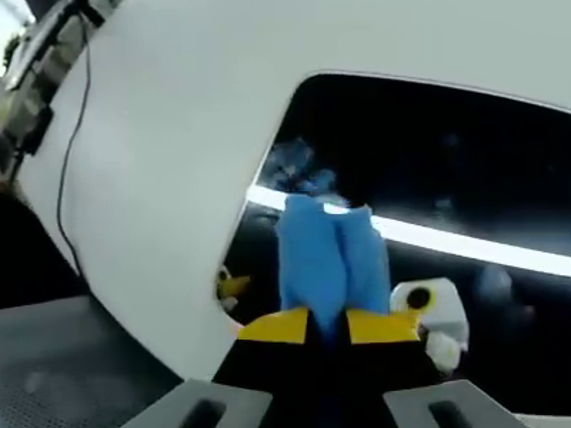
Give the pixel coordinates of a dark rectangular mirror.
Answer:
[483,224]

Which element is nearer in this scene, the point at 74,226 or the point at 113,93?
the point at 74,226

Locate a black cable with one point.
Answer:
(70,141)

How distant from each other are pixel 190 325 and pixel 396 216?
0.436 ft

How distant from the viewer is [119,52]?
368 mm

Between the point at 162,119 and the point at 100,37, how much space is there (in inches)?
18.15

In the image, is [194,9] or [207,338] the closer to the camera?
[207,338]

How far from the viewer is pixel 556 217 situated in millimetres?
98

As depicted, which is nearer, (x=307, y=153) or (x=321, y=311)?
(x=321, y=311)

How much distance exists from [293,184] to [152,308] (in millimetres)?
128

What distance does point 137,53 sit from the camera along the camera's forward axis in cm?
32.7

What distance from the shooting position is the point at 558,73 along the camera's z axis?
11.2 cm

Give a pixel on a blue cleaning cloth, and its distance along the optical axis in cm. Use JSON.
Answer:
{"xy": [331, 261], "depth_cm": 11.2}

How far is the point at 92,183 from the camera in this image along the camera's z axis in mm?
267

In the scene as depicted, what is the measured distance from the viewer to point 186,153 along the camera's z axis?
8.38 inches

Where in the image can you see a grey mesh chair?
[37,411]

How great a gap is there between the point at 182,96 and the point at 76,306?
8.28 inches

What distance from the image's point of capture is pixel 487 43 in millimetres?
139

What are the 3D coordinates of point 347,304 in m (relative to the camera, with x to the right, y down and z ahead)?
(0.023, 0.035, 0.110)

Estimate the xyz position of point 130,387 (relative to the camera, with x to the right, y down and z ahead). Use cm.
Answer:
(-11.6, 13.2, 17.6)

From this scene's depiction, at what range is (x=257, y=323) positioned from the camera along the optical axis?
0.10 metres
